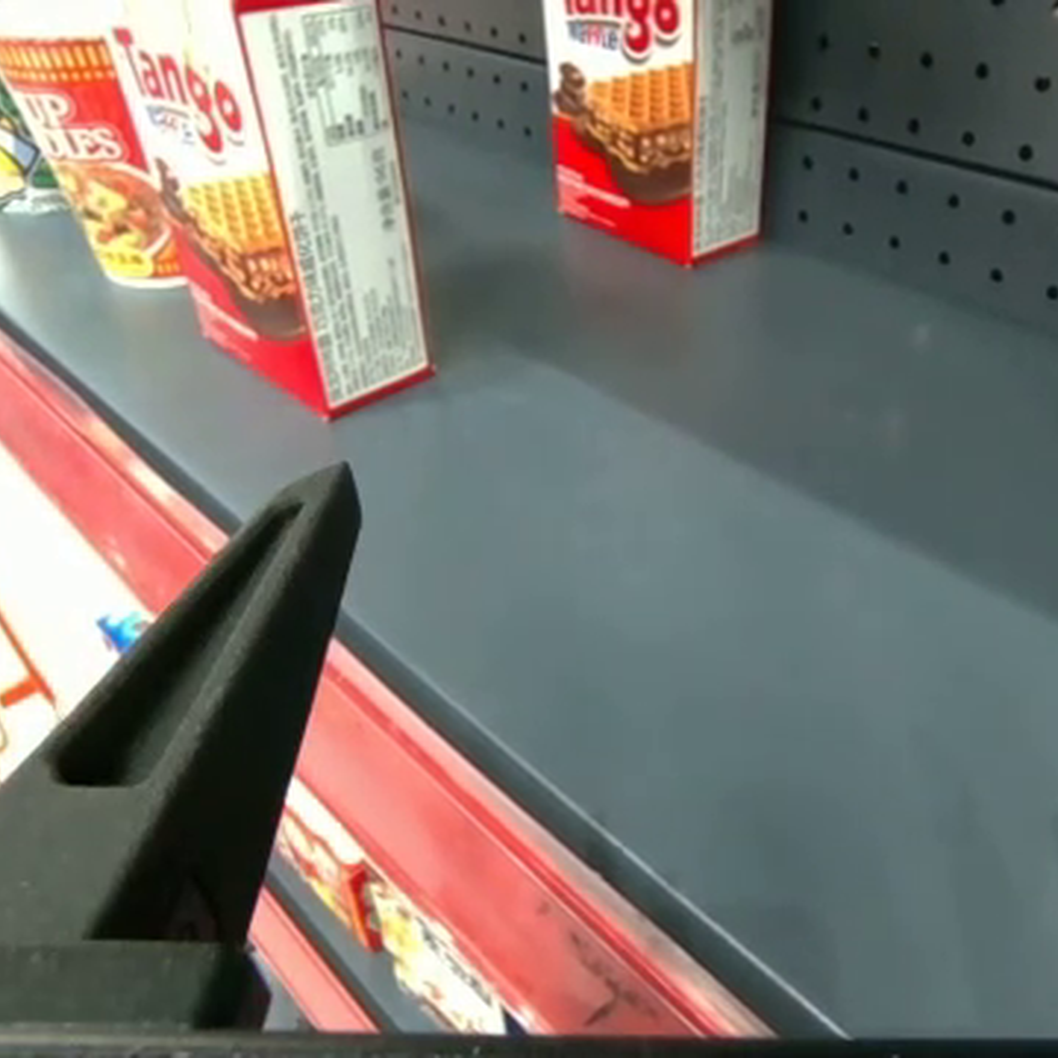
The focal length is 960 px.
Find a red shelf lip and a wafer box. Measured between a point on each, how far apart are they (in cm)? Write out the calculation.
Red shelf lip: at (589, 971), depth ≈ 17.0 cm
Wafer box: at (659, 60), depth ≈ 32.6 cm
Offset in the image plane ≈ 23.9 cm
Depth offset = 32.6 − 17.0 = 15.6 cm
Straight-line distance = √(offset in the image plane² + depth offset²) = √(23.9² + 15.6²) = 28.5 cm
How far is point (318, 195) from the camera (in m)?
0.25
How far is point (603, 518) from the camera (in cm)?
24.4
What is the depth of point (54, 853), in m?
0.07
